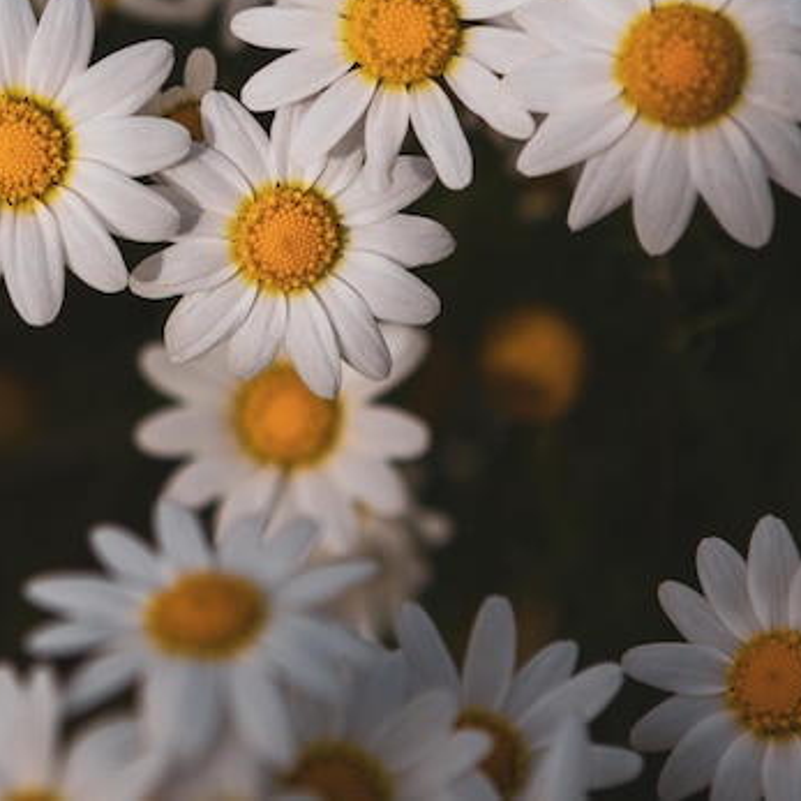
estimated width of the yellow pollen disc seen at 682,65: 1.5 cm.
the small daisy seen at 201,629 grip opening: 3.4 cm.
